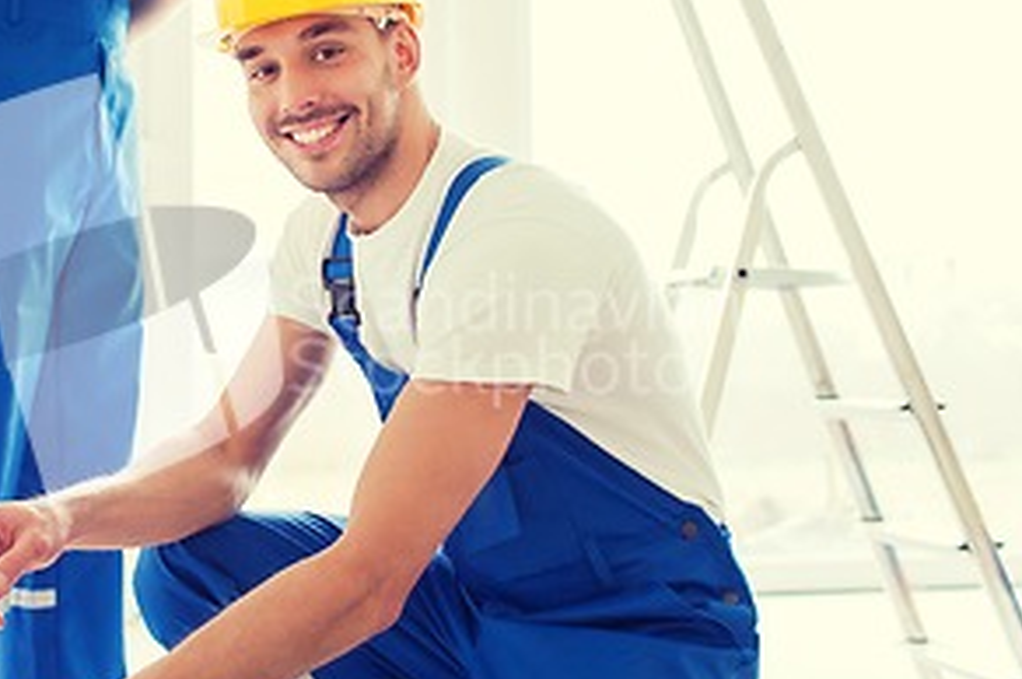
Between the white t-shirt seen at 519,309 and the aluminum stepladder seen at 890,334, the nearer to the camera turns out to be the white t-shirt.
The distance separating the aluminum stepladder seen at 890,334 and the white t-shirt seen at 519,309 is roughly 1.49 m.
